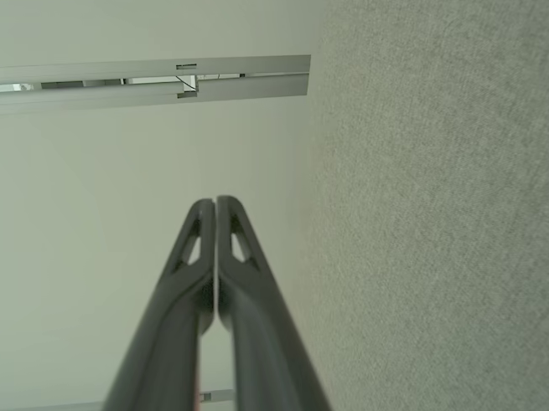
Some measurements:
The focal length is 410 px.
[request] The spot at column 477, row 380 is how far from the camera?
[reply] The spot at column 477, row 380 sits about 0.208 meters away.
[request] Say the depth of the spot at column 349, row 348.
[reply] About 0.342 meters.
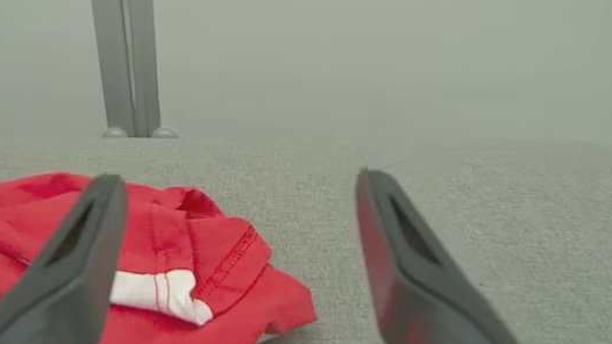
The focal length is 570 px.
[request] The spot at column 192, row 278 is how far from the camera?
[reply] The spot at column 192, row 278 sits about 0.249 meters away.
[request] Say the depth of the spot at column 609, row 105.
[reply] About 0.814 meters.
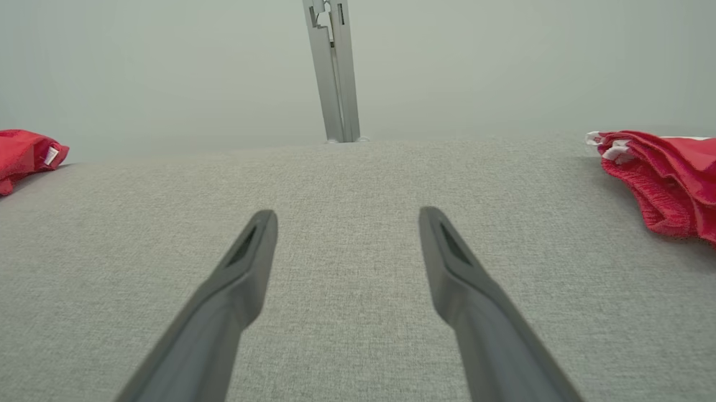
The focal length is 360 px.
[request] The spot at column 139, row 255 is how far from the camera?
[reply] The spot at column 139, row 255 sits about 0.295 meters away.
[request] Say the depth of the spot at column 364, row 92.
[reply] About 0.716 meters.
